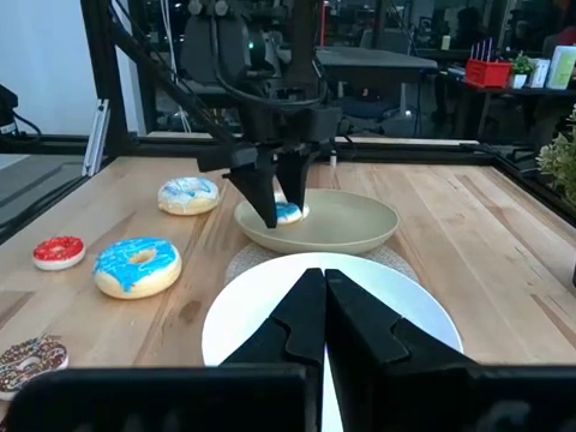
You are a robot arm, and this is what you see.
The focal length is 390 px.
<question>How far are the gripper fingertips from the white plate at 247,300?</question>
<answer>0.235m</answer>
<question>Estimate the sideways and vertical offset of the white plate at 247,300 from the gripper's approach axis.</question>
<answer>0.047m left, 0.128m down</answer>
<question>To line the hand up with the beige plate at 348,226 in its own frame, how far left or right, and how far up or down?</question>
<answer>0.061m right, 0.126m down</answer>
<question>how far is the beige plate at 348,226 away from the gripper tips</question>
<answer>0.387m</answer>
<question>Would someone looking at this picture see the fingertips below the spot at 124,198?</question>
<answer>yes</answer>
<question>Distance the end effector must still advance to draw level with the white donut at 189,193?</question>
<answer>0.412m</answer>
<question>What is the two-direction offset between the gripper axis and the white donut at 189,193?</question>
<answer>0.149m left, 0.100m down</answer>
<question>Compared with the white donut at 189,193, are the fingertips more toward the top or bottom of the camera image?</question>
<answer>bottom</answer>
